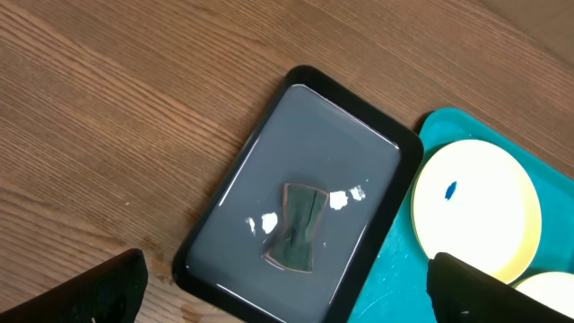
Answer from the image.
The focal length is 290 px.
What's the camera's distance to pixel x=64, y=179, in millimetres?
304 millimetres
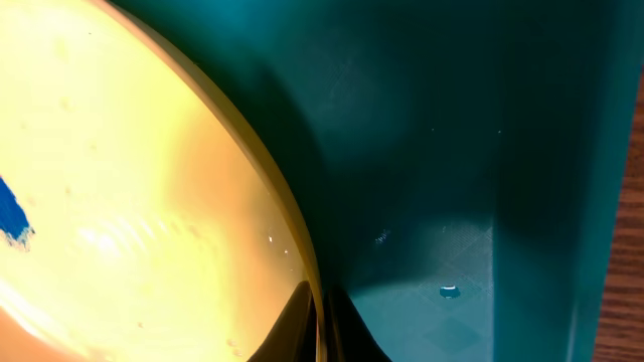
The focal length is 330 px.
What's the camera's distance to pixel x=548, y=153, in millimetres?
70 millimetres
